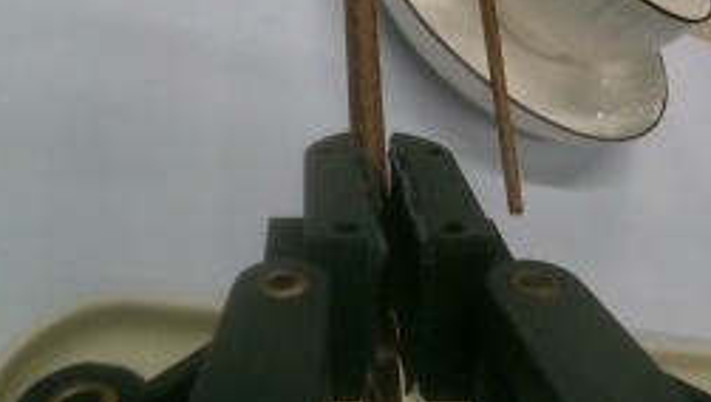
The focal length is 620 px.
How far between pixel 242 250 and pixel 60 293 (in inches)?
2.14

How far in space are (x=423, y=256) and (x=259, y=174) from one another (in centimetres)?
14.2

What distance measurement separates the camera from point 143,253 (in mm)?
176

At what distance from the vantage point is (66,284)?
162 mm

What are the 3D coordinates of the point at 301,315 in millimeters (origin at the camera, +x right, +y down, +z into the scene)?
(-6, 12, 64)

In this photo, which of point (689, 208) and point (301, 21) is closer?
point (301, 21)

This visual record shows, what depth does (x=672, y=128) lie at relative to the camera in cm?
36.6

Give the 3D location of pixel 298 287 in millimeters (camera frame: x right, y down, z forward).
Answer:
(-6, 10, 69)

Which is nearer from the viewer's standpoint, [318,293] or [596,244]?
[318,293]

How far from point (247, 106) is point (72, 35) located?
0.211 feet

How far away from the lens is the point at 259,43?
0.238 metres

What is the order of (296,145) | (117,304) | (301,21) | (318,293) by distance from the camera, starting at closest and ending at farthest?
(318,293), (117,304), (296,145), (301,21)

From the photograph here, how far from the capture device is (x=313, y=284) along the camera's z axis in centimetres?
6.9

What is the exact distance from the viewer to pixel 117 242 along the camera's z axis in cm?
17.4

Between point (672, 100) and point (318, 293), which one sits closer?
point (318, 293)

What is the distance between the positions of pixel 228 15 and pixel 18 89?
8.7 cm

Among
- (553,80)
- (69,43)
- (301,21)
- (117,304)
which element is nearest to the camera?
(117,304)

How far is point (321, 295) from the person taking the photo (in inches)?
2.65

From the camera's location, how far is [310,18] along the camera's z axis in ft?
0.851

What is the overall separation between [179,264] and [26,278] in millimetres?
41

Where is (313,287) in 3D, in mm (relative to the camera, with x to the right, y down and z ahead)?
(-5, 9, 69)

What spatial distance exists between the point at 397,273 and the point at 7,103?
0.147 meters

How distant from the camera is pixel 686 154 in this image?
359 mm
